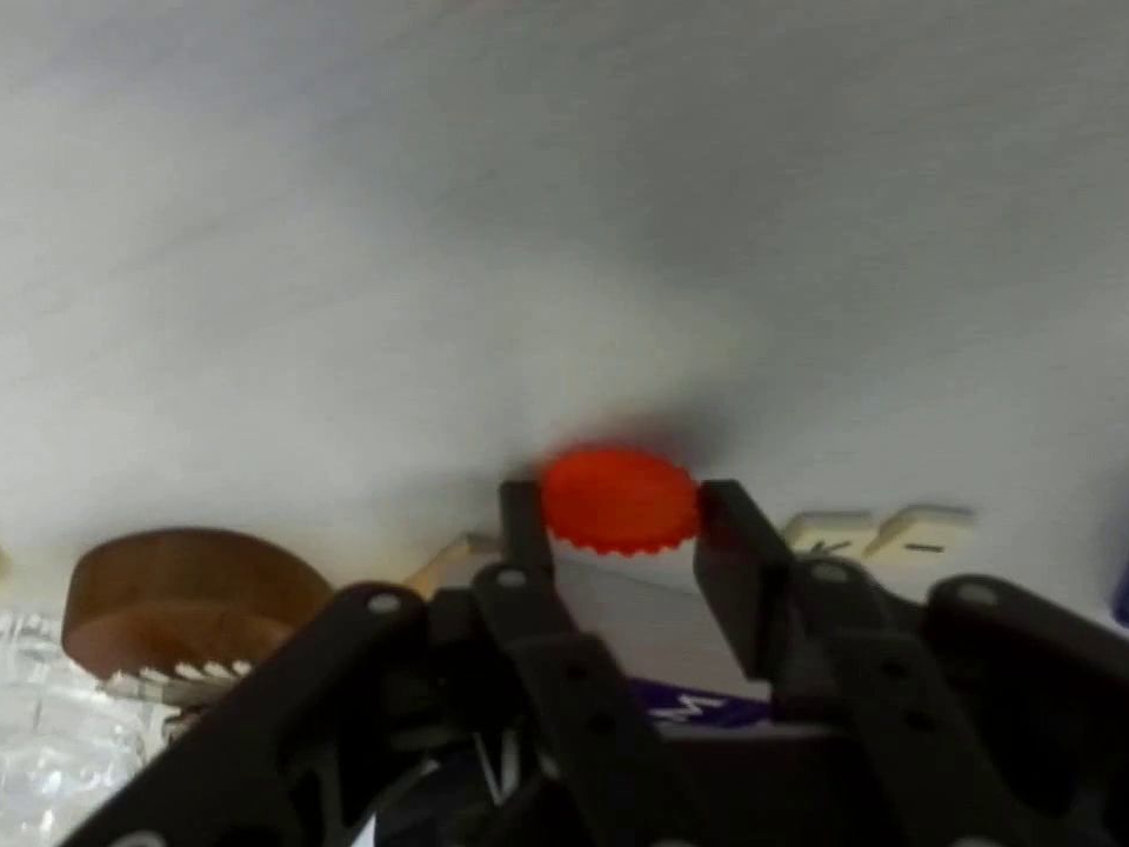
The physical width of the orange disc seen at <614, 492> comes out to 2 cm.
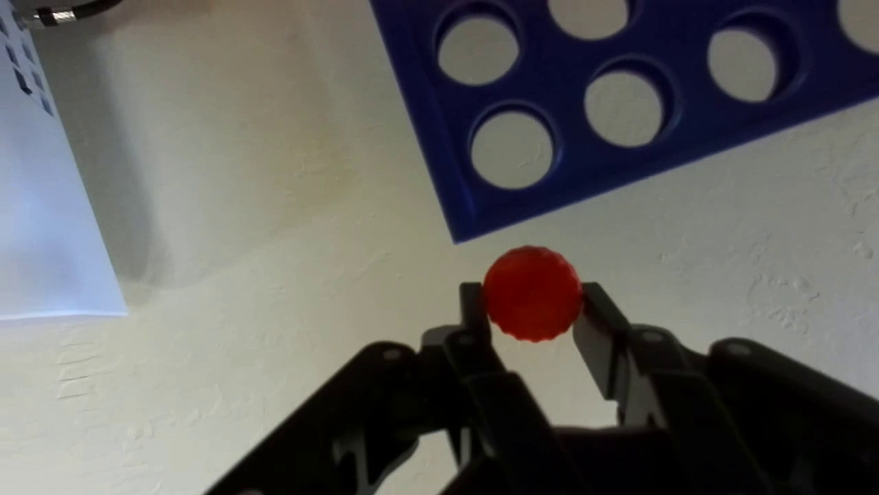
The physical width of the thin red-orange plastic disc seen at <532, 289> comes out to 3 cm.
